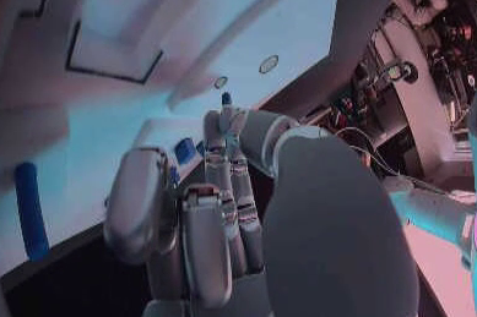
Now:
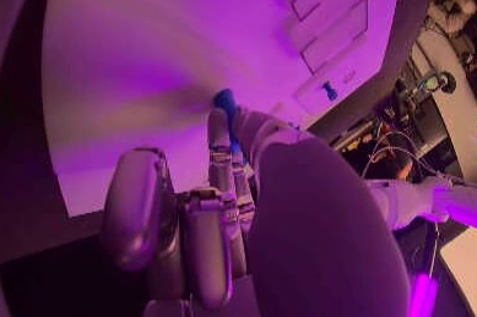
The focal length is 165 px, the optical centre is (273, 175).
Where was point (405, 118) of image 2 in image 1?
[363, 109]
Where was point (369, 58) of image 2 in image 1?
[305, 35]
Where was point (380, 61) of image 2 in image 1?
[327, 42]
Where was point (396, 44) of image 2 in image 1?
[352, 19]
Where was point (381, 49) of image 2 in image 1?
[327, 23]
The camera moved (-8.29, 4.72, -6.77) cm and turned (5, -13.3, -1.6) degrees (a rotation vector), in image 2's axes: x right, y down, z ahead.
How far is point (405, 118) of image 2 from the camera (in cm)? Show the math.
In image 1: (363, 109)
Lens distortion: too large to triangulate
Depth ~ 52.9 cm
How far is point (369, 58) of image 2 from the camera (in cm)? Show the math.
In image 1: (305, 35)
Lens distortion: too large to triangulate
Depth ~ 21.1 cm
